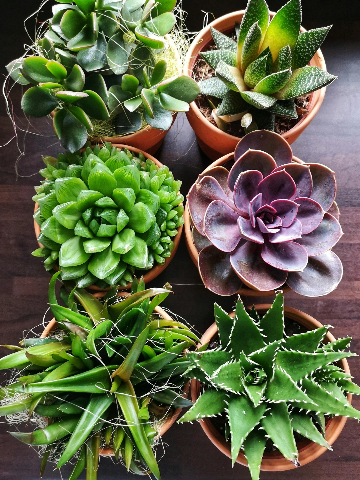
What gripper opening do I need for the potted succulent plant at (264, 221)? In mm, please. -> Approximately 94 mm.
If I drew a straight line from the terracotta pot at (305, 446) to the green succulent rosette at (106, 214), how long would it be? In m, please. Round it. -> About 0.18 m.
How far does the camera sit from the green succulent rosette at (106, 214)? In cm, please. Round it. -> About 30 cm from the camera.
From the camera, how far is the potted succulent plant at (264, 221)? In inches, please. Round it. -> Approximately 12 in.
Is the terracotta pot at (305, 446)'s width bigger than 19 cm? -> no
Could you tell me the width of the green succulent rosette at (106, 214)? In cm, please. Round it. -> About 8 cm across.
